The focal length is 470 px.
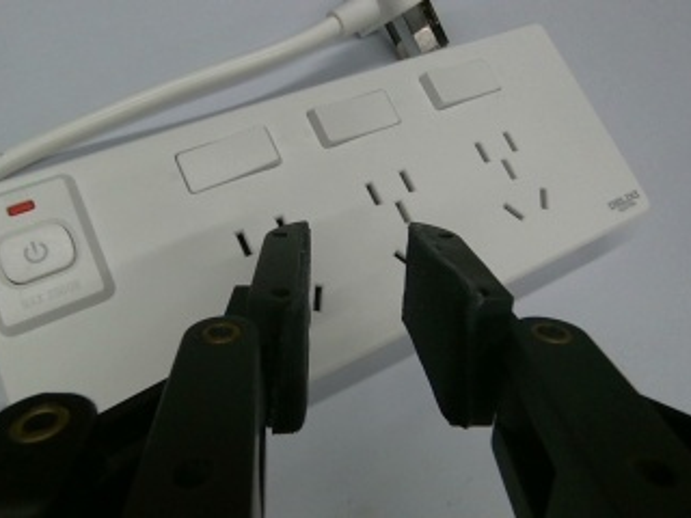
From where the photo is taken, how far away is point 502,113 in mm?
169

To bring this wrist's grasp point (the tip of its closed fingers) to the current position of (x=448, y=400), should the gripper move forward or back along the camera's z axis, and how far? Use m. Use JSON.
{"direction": "back", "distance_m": 0.024}

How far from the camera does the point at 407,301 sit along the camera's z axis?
0.354ft

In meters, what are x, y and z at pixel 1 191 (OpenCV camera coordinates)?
(-0.094, -0.019, 0.123)

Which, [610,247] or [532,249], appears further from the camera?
[610,247]

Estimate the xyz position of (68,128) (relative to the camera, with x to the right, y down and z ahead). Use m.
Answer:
(-0.088, -0.041, 0.144)

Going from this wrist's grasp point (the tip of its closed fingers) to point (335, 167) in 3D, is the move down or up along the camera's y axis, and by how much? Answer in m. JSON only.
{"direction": "up", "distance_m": 0.031}

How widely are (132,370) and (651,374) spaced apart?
185 mm

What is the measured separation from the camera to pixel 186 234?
5.18 inches

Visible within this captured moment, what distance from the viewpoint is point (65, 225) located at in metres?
0.123

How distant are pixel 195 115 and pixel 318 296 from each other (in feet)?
0.279

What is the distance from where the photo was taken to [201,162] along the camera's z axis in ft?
0.452

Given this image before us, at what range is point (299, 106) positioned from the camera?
151 mm

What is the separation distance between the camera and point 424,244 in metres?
0.096

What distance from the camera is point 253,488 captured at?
0.049 metres

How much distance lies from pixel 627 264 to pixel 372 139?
0.121m

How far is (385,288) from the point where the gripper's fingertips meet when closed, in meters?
0.031

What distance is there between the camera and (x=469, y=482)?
15.6 centimetres

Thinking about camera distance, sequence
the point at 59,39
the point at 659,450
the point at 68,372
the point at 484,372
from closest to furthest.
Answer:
the point at 659,450 → the point at 484,372 → the point at 68,372 → the point at 59,39

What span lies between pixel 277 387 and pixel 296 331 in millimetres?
10

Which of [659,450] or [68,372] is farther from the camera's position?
[68,372]

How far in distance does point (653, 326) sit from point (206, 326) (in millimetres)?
185

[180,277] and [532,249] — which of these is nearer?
[180,277]

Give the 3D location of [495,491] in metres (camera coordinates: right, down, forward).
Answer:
(0.049, 0.077, 0.156)

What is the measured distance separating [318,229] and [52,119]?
0.102m

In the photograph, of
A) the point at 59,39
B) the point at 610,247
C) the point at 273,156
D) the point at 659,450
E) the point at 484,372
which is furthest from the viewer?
the point at 610,247

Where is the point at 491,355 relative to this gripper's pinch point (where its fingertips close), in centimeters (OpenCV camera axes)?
(1.9, 1.4, -3.2)
